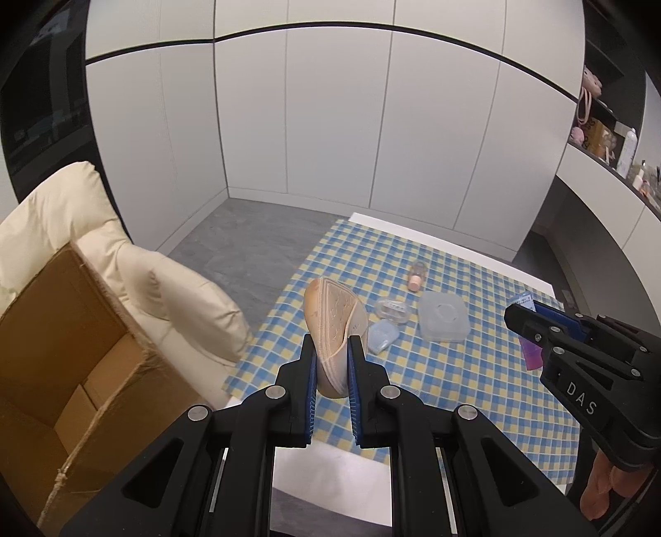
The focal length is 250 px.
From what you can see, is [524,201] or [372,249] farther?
[524,201]

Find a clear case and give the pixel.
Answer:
(393, 311)

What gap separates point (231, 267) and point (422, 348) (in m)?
0.945

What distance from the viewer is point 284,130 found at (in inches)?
43.64

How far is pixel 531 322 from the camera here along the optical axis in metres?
0.123

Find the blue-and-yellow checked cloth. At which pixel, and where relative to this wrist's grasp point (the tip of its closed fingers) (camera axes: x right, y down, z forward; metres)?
[455,393], offset (0.175, 0.122, 0.164)

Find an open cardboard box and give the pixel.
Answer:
[62,351]

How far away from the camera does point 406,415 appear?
6.5cm

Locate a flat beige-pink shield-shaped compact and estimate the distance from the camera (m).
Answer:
(331, 318), 0.120 m

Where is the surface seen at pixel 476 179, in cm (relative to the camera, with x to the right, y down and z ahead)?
(70.6, -47.8, 99.5)

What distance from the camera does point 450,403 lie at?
0.285m

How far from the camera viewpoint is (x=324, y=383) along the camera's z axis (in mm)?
107

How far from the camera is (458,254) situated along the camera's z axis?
1.645 feet

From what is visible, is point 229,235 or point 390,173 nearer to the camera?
point 390,173

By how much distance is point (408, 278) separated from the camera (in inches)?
17.29

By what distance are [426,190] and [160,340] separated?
1221mm

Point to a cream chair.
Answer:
(83, 231)

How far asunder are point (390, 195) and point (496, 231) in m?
0.622

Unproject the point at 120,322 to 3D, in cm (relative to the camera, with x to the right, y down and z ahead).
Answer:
(-37.3, 7.6, 33.5)

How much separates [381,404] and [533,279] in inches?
24.23

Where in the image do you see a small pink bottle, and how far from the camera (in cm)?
[416, 278], 41.4 cm

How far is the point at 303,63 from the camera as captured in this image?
833 millimetres

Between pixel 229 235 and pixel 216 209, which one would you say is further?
pixel 216 209
